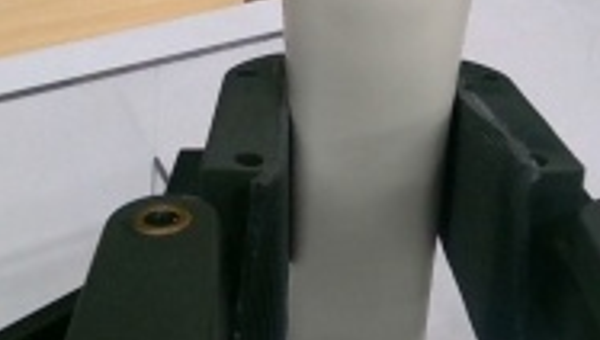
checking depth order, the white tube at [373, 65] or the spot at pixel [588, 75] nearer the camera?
That's the white tube at [373, 65].
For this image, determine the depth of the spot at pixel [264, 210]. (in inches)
It's 3.2 in away.
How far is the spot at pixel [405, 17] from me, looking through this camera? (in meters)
0.086 m or so.
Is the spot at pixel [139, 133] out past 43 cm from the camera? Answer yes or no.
no
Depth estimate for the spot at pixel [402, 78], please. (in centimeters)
The camera is 9.0 cm from the spot at pixel [402, 78].
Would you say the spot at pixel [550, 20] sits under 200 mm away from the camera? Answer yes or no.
no
